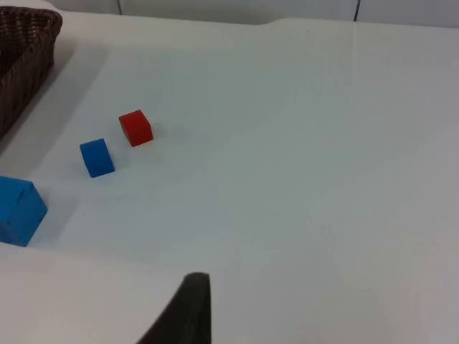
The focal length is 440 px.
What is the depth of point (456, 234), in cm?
45.2
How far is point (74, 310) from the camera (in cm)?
40.7
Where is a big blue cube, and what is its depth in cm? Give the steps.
Location: (17, 212)
Edge pixels: (23, 180), (23, 246)
Size in pixels = 246 − 180 = 66 px
Actual size ≈ 6.7 cm
Distance from the camera = focal length × actual size / size in pixels = 440 × 6.7 / 66 = 44.7 cm
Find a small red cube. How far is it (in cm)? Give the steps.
Location: (136, 128)
Edge pixels: (130, 112), (143, 143)
Size in pixels = √((143 − 130)² + (143 − 112)²) = 34 px
Actual size ≈ 4.1 cm
Distance from the camera = focal length × actual size / size in pixels = 440 × 4.1 / 34 = 53.1 cm
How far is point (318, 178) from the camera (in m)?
0.504
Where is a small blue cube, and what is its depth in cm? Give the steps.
Location: (97, 157)
Edge pixels: (92, 140), (102, 175)
Size in pixels = √((102 − 92)² + (175 − 140)²) = 36 px
Actual size ≈ 4.2 cm
Distance from the camera = focal length × actual size / size in pixels = 440 × 4.2 / 36 = 51.3 cm
